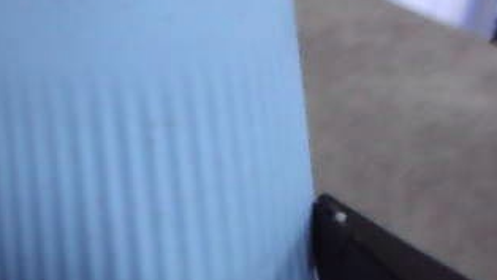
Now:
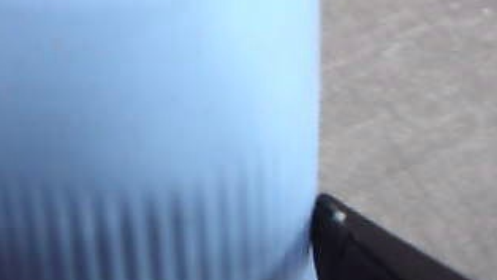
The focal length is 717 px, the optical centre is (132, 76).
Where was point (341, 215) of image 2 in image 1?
on the gripper
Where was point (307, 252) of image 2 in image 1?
on the gripper
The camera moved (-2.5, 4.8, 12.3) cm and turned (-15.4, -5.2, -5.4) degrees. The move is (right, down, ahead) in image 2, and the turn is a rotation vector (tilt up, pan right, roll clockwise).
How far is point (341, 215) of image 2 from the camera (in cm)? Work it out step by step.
Match in image 1: it moves with the camera, so can't triangulate
Estimated depth: about 12.1 cm
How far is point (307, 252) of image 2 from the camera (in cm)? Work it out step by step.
Match in image 1: it moves with the camera, so can't triangulate
Estimated depth: about 12.6 cm
